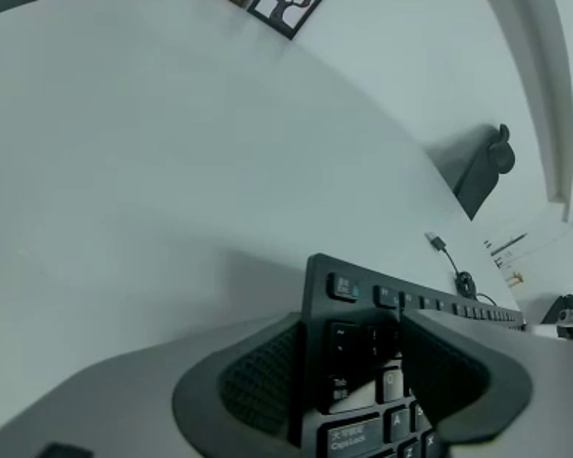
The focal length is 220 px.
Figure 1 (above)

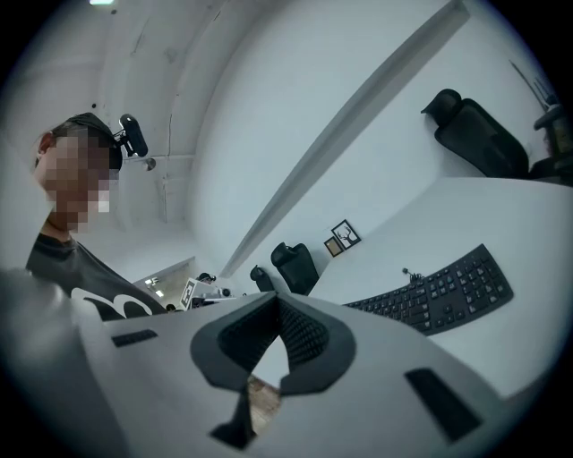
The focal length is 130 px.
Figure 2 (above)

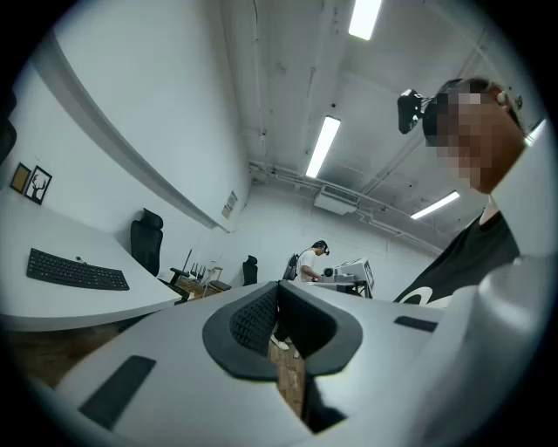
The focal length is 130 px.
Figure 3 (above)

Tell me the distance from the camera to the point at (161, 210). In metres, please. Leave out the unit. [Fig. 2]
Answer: 2.238
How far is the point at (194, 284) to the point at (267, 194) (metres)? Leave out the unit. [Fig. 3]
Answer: 2.722
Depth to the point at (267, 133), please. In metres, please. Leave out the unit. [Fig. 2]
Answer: 0.966
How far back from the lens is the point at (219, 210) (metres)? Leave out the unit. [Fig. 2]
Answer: 1.696
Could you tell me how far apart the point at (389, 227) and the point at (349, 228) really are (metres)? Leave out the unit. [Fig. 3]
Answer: 1.170
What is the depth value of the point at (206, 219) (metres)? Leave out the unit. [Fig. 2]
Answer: 2.019
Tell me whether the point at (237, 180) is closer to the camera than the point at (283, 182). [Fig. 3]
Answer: yes
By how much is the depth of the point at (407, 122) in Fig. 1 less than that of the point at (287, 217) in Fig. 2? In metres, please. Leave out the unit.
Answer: 0.561
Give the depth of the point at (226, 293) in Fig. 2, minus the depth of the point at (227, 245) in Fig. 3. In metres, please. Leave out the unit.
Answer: -2.770
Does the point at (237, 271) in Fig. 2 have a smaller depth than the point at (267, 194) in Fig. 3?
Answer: yes
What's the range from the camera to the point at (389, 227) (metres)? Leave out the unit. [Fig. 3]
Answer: 2.979
